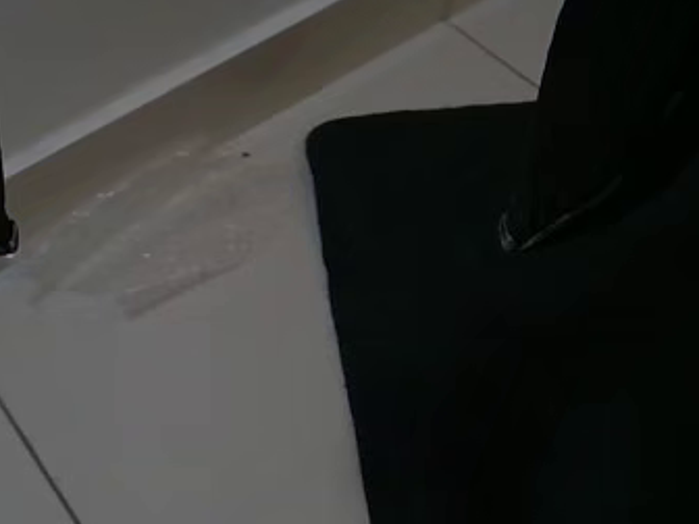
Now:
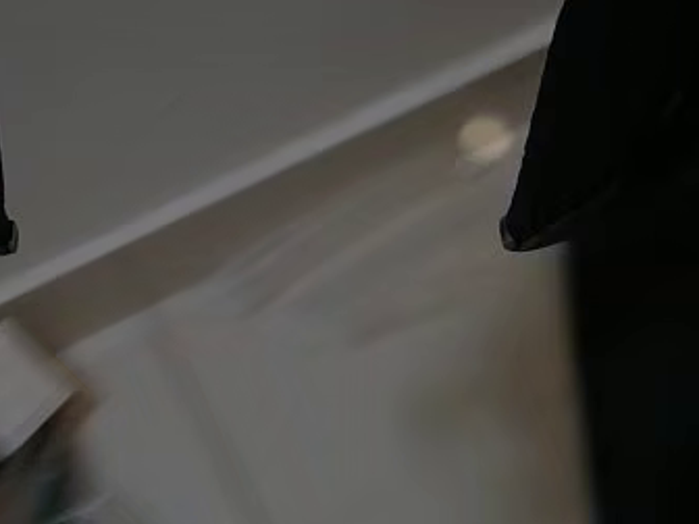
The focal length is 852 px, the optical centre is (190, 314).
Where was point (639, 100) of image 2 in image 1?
on the gripper
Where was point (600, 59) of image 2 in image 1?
on the gripper
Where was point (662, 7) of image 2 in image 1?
on the gripper
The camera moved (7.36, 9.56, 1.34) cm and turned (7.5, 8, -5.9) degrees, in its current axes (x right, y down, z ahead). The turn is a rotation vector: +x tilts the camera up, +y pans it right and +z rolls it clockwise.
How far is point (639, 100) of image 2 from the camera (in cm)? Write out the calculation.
Match in image 1: it moves with the camera, so can't triangulate
Depth by eye ≈ 8.2 cm
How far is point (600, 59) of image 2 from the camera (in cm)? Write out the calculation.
Match in image 1: it moves with the camera, so can't triangulate
Depth by eye ≈ 8.8 cm
